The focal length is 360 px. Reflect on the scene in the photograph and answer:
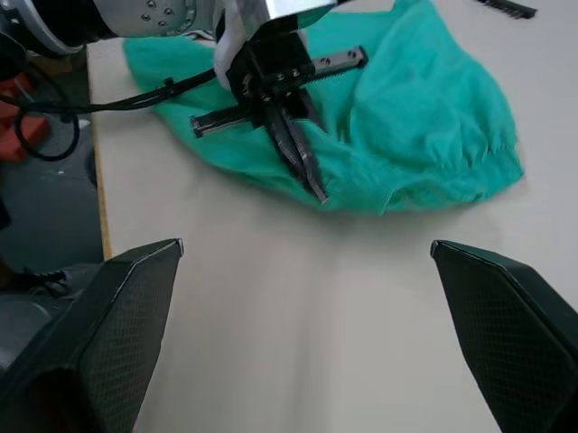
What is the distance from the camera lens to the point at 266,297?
0.229 meters

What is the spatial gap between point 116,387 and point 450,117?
0.263m

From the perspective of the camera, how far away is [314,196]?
0.778ft

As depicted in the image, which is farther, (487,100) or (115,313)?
(487,100)

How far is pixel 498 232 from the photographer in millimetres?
240

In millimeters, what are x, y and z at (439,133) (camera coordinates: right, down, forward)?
(105, -56, 245)

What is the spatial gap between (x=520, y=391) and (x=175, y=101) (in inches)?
13.13

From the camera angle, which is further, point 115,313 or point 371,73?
point 371,73

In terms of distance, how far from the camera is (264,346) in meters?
0.210

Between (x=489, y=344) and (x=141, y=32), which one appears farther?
(x=141, y=32)

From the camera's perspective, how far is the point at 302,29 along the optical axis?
0.237 meters

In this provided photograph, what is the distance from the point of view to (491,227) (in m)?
0.242

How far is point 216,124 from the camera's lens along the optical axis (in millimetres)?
250

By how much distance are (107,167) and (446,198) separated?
0.283m

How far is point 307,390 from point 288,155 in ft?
0.453

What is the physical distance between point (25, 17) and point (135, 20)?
74 mm

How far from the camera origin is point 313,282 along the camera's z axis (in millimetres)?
231

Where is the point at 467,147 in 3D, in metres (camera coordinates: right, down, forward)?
(0.130, -0.048, 0.255)

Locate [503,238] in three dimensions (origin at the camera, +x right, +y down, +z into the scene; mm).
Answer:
(145, 17, 237)

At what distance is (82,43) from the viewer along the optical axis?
28.2 centimetres

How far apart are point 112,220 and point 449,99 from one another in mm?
285
